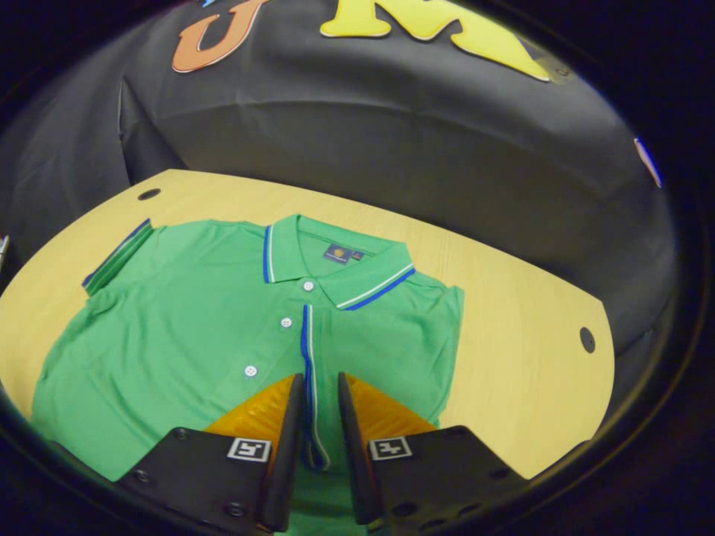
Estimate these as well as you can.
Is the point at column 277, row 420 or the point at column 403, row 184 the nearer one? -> point at column 277, row 420
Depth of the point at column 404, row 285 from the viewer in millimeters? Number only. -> 257
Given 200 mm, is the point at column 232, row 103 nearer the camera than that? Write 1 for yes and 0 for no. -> 0
